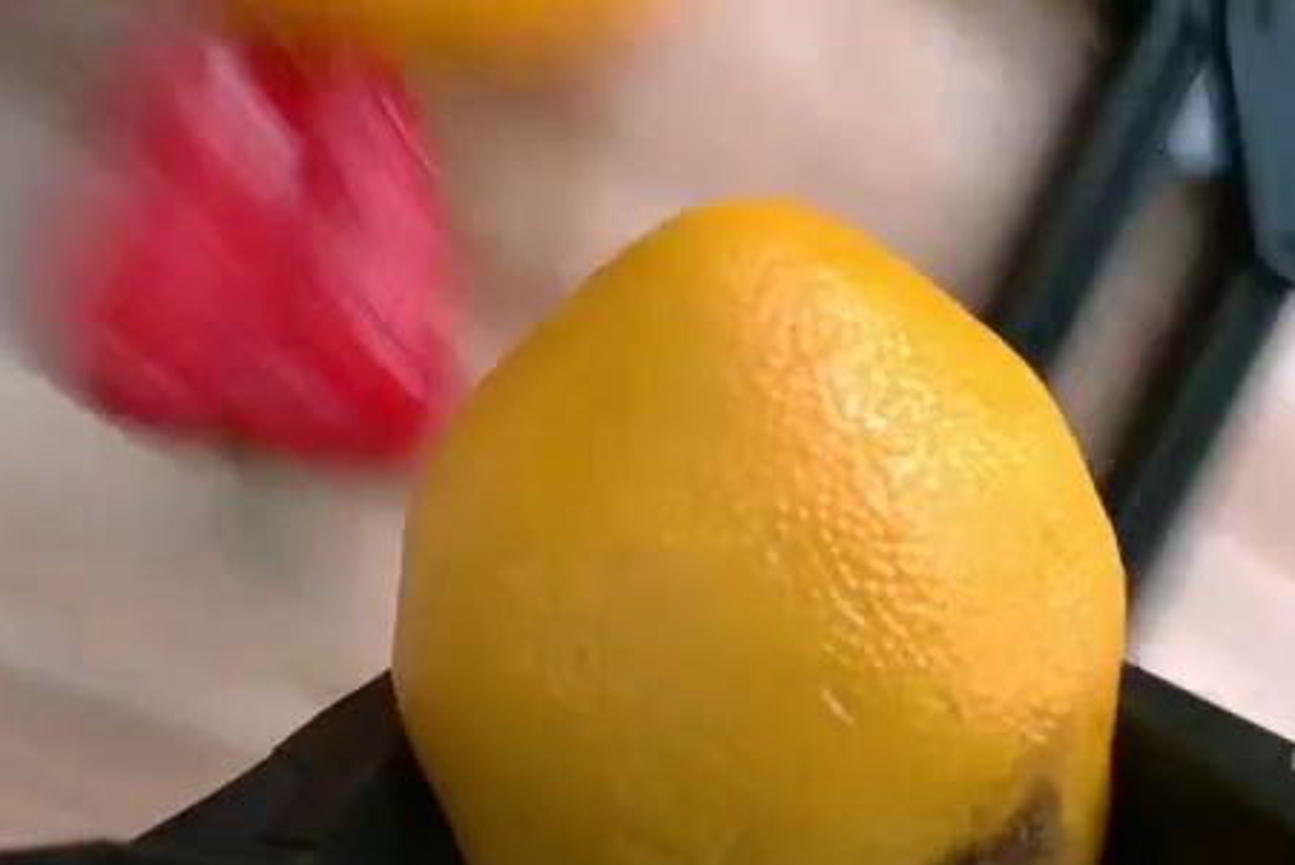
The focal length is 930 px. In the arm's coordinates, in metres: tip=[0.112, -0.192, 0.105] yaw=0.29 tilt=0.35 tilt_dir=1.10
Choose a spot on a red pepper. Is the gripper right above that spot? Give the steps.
Red pepper: at (256, 268)
Spot straight below the gripper: (786, 680)
Offset right in the picture: about -0.067 m
Offset up in the picture: about 0.053 m
Picture right, in the arm's axes = (cos(yaw), sin(yaw)) = (cos(0.29), sin(0.29)) = (0.958, 0.286)
Picture up, in the arm's axes = (-sin(yaw), cos(yaw)) = (-0.286, 0.958)
Move = offset right * picture right + offset up * picture up = -0.067 * (0.958, 0.286) + 0.053 * (-0.286, 0.958) = (-0.079, 0.032) m
New position = tip + move = (0.112, -0.192) + (-0.079, 0.032) = (0.033, -0.160) m
Length of the move = sqrt((-0.079)^2 + 0.032^2) = 0.085 m
Lined up (within 0.02 m)? 0.085 >= 0.02, so no
